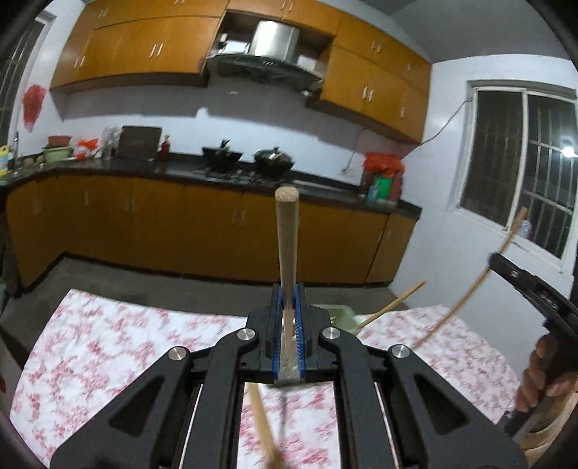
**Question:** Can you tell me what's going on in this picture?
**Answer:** A black gripper reaches over a table with a floral cloth in a kitchen with wooden cabinets, with wooden sticks in view and a hand holding another black device at the right.

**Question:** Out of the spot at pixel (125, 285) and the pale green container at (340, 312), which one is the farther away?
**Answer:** the spot at pixel (125, 285)

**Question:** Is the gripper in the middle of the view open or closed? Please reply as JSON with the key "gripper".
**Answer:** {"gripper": "closed"}

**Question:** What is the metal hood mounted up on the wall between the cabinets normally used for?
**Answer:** Drawing away cooking smoke and steam

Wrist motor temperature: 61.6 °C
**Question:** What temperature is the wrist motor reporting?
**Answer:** The wrist motor is reporting 61.6 °C.

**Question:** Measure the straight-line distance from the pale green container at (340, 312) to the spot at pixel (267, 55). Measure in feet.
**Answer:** 5.3 feet

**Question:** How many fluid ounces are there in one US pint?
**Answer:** 16 fluid ounces

